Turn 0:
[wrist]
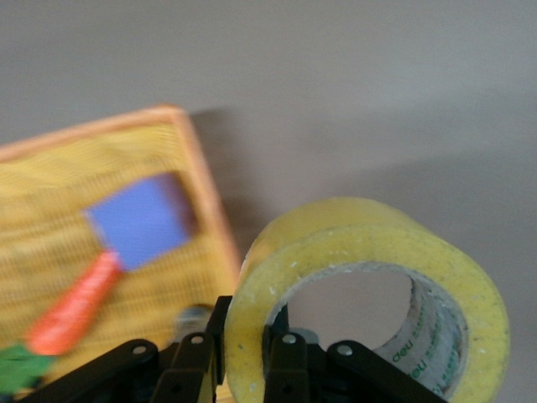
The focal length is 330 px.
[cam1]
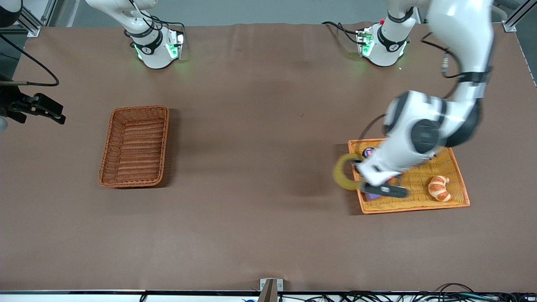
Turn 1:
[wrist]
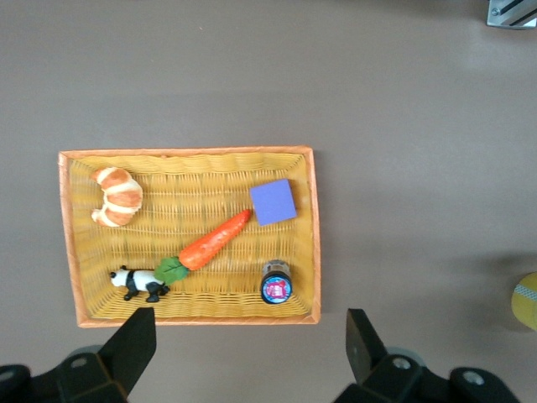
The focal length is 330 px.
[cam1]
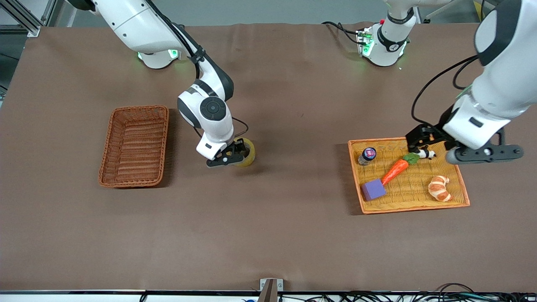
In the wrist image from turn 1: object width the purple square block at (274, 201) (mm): 63
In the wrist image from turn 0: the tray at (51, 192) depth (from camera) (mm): 318
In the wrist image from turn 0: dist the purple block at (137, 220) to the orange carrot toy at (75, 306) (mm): 123
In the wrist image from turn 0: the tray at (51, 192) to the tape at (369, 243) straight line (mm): 324
